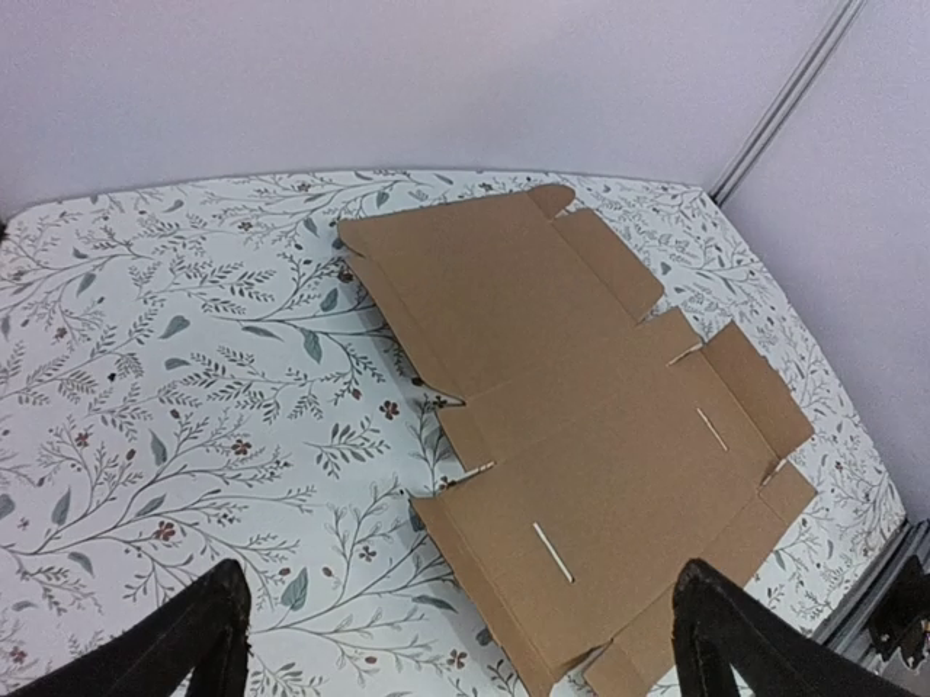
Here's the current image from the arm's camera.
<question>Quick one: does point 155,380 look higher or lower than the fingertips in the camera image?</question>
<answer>higher</answer>
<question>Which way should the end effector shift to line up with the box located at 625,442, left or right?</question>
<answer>right</answer>
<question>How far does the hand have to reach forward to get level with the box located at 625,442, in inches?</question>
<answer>approximately 12.5 inches</answer>
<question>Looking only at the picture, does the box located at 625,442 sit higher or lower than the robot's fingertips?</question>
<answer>higher</answer>
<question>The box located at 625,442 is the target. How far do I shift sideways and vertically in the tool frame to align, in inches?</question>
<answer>6.3 inches right, 7.8 inches down</answer>
